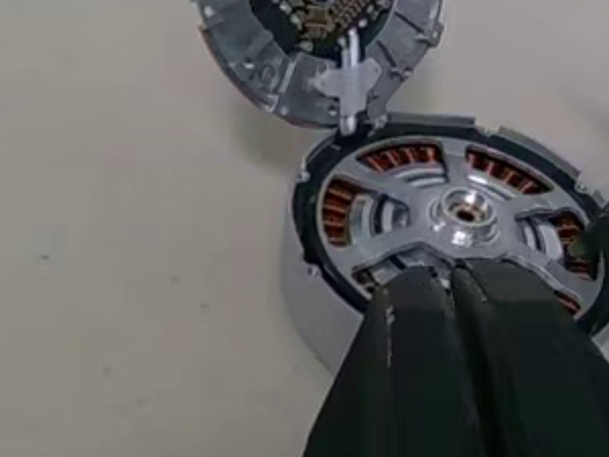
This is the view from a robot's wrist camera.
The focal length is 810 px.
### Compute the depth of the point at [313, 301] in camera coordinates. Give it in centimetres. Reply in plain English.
Estimated at 18.2 centimeters.

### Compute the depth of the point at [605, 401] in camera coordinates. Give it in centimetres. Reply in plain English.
Estimated at 6.9 centimeters.

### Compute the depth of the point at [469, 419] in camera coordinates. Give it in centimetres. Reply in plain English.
Estimated at 6.9 centimeters.

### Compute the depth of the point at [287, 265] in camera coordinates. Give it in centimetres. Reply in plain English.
Estimated at 19.3 centimeters.

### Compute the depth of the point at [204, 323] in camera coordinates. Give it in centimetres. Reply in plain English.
Estimated at 18.6 centimeters.

